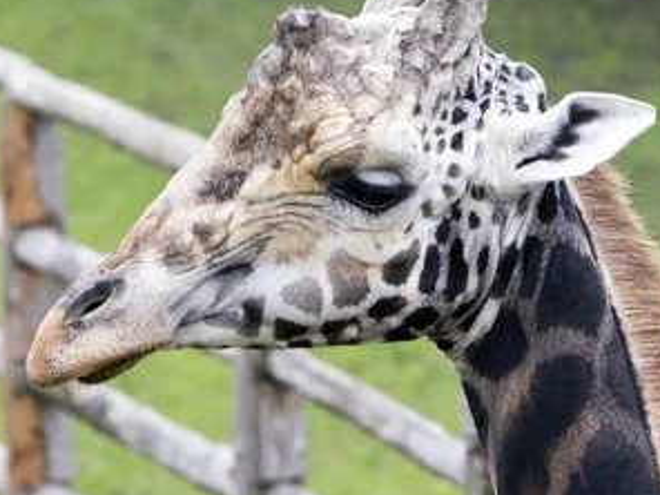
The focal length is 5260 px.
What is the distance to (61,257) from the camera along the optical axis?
11.3 metres

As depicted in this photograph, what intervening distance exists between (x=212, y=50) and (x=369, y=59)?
13075mm

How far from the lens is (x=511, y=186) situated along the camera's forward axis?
22.0ft

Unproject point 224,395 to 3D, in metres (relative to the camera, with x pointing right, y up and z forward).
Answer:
(-0.32, -0.45, 15.91)

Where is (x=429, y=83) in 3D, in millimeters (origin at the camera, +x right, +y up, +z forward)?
(127, 209, 6715)

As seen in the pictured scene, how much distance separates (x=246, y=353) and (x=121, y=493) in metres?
4.75

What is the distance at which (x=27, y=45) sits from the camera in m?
19.7

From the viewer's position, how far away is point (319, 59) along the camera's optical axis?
261 inches

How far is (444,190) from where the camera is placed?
22.1 feet

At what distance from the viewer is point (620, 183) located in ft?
23.6

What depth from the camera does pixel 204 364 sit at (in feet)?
53.9

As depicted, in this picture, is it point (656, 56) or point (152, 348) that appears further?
point (656, 56)

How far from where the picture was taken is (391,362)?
1593 centimetres

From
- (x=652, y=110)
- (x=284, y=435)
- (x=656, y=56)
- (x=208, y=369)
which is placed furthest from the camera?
(x=656, y=56)

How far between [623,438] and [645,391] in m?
0.09

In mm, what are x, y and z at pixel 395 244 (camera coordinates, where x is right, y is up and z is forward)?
(85, 4, 6773)

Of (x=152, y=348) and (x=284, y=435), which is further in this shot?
(x=284, y=435)

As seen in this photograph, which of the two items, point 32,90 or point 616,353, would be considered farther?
point 32,90

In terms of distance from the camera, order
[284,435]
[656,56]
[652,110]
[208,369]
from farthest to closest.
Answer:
1. [656,56]
2. [208,369]
3. [284,435]
4. [652,110]

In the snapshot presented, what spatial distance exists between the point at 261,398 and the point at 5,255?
1232 millimetres

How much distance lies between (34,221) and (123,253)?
492 cm

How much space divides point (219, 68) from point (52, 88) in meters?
8.33

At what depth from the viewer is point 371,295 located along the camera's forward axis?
6808mm
